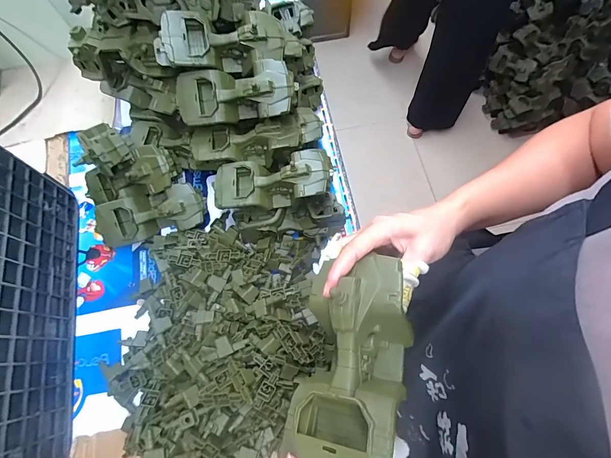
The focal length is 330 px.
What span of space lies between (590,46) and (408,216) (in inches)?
58.40

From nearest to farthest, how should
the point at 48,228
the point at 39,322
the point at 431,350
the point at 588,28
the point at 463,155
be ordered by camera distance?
1. the point at 431,350
2. the point at 39,322
3. the point at 48,228
4. the point at 588,28
5. the point at 463,155

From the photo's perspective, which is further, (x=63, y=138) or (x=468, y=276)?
(x=63, y=138)

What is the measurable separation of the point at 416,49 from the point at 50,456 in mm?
1826

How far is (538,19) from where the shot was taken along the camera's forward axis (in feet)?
4.109

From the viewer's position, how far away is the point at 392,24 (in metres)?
1.420

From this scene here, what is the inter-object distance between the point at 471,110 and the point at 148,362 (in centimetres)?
158.5

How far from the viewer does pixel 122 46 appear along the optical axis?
50.0 centimetres

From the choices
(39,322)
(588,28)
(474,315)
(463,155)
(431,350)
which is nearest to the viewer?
(474,315)

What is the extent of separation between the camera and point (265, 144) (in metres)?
0.523

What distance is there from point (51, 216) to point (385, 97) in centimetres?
145.4

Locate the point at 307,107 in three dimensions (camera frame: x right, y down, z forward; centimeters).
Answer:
(0.3, -22.9, 61.1)

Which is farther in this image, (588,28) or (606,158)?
(588,28)

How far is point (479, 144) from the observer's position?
1.470m

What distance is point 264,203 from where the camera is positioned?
1.641 feet

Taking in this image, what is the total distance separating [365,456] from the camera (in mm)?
197

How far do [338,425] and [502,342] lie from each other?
0.127 m

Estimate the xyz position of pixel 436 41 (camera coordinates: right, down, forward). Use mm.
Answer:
(562, -804, 1394)

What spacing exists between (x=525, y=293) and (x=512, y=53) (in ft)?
4.913

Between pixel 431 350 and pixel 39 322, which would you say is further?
pixel 39 322

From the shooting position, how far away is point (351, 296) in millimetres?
242

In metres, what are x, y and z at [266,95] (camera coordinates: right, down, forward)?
(-0.057, -0.193, 0.471)

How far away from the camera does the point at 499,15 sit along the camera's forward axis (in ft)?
4.391
